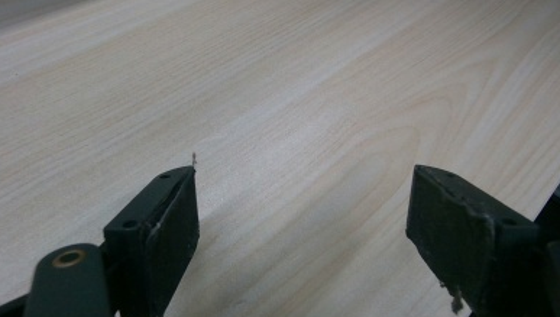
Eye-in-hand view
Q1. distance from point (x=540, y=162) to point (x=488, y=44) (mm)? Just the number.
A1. 79

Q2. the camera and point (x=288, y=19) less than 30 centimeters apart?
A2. yes

